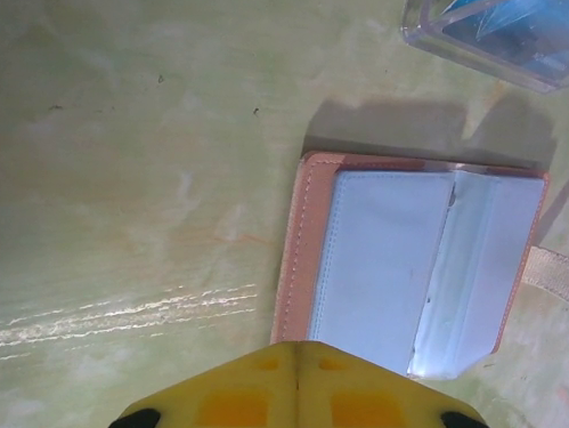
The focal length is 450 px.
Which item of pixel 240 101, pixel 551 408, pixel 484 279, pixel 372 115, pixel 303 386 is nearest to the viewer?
pixel 303 386

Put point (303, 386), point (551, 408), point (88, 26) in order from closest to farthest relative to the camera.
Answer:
point (303, 386) → point (88, 26) → point (551, 408)

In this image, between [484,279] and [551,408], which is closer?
[484,279]

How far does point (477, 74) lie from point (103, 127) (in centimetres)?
14.5

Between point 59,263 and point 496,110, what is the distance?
0.583 ft

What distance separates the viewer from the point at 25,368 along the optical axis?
0.114 metres

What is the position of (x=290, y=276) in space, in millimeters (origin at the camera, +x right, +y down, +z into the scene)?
(2, 21, 149)

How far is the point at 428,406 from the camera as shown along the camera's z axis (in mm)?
66

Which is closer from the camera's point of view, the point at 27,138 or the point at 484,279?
the point at 27,138

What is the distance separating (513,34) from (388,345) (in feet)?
0.416

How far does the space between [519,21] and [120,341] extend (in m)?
0.165

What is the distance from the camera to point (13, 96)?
0.094 metres

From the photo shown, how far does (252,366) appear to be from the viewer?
0.080 metres

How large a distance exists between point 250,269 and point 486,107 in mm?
123

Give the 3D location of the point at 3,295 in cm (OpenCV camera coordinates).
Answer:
(-6.5, 1.9, 10.5)

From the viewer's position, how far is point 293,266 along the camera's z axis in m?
0.148

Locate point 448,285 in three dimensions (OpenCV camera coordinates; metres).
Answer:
(0.071, 0.031, 0.192)

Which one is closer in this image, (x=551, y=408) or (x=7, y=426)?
(x=7, y=426)

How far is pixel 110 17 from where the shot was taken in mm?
99

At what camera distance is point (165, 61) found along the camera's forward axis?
0.109 m

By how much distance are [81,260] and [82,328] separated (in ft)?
0.063

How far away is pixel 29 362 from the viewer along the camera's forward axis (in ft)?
0.373

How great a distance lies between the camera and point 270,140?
0.133m
